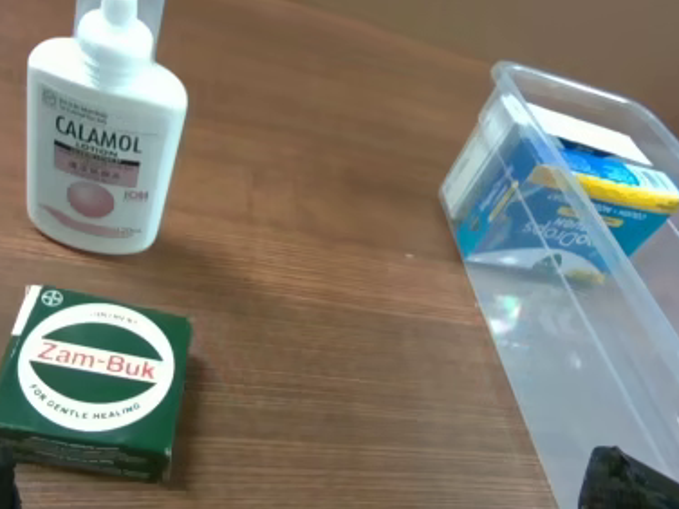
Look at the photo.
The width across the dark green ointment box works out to 64 millimetres.
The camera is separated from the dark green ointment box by 206 millimetres.
